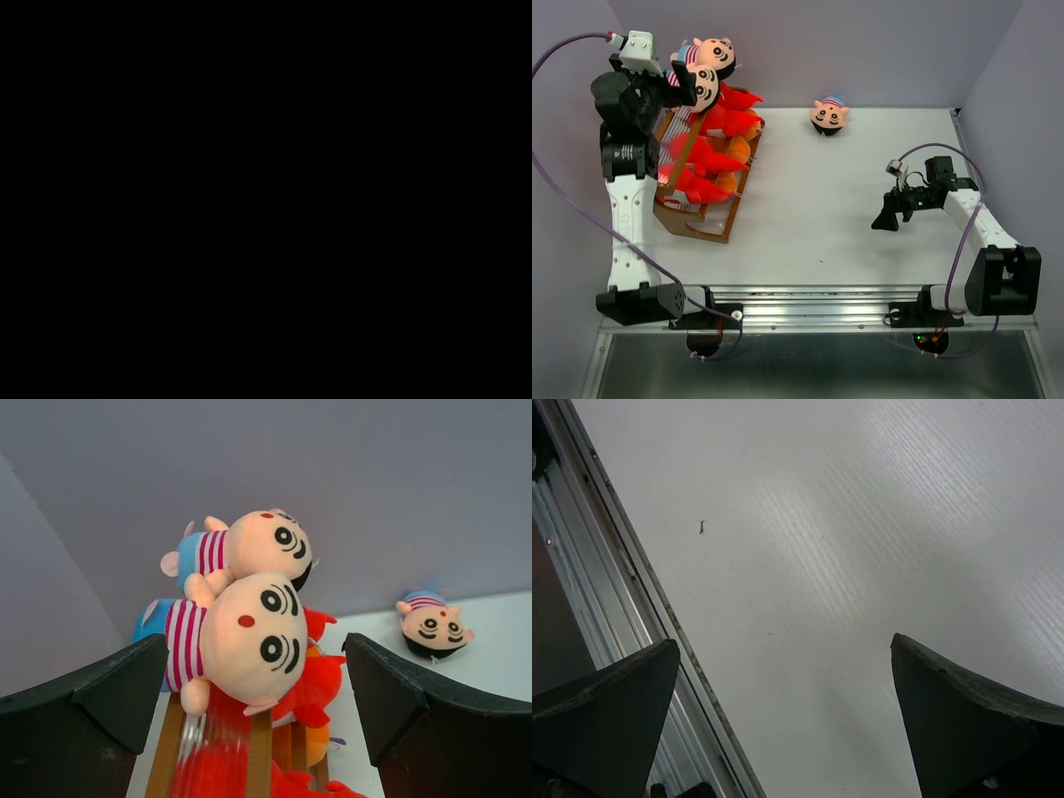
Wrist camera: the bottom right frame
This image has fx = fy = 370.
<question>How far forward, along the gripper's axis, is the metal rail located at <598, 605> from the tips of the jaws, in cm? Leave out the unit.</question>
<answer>16.5</answer>
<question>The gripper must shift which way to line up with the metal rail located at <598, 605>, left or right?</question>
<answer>left</answer>
